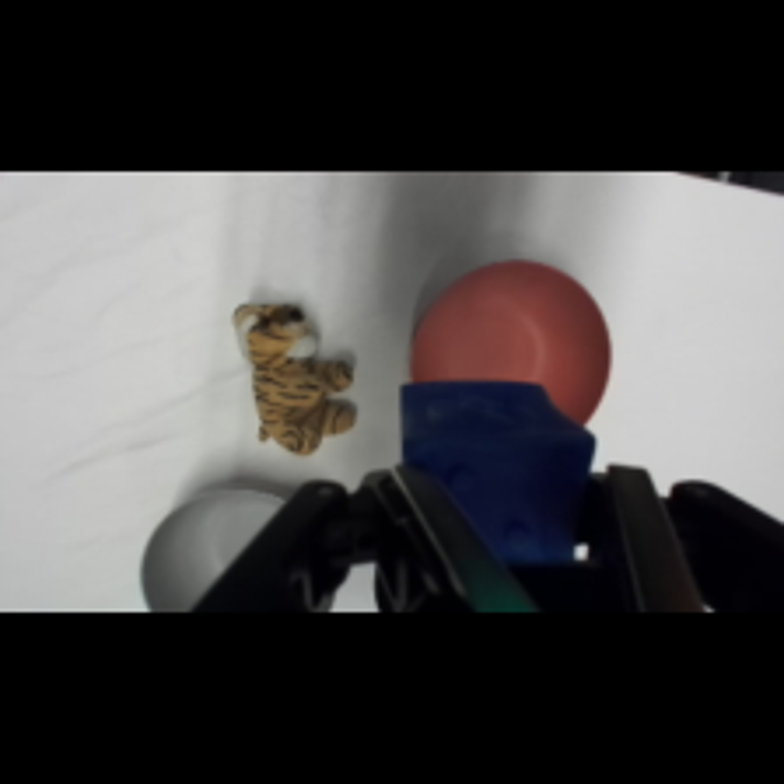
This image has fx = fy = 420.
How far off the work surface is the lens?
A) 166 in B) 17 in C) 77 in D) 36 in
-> B) 17 in
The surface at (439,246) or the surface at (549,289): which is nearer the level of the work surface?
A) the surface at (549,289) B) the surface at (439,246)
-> B) the surface at (439,246)
